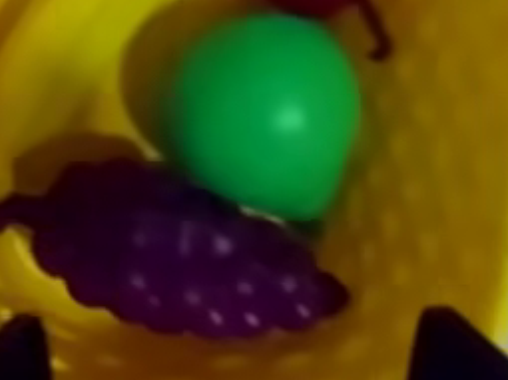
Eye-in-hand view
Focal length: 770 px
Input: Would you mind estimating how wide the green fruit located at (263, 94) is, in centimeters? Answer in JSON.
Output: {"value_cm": 6.2}
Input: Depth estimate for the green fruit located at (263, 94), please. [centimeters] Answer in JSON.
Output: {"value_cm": 24.1}
